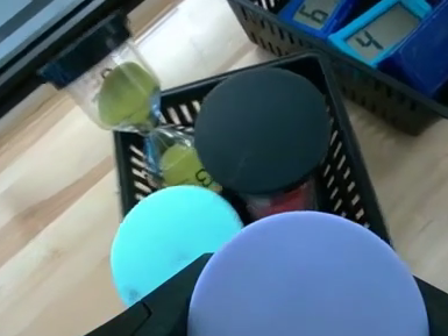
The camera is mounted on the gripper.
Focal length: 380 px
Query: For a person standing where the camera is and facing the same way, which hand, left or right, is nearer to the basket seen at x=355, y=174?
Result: right
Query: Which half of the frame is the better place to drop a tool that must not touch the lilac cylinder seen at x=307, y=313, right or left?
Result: left
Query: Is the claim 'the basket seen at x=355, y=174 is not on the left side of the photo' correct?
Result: yes
